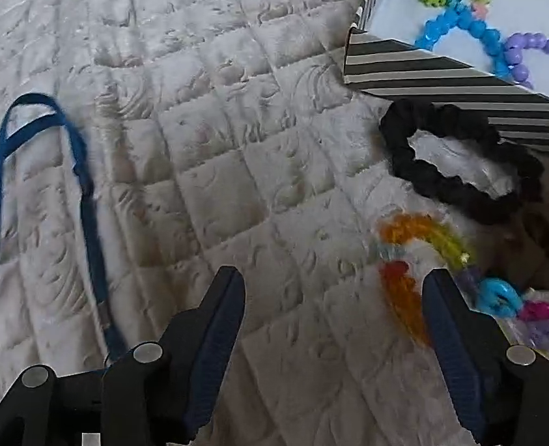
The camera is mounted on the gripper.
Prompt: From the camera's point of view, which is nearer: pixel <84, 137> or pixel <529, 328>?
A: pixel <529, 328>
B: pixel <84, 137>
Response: A

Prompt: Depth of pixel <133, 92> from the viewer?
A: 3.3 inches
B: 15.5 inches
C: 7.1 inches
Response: C

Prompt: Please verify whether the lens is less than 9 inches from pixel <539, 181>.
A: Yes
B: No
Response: A

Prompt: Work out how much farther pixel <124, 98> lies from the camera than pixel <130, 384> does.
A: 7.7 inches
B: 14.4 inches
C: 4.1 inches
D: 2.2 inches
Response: C

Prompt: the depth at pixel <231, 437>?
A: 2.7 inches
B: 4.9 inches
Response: B

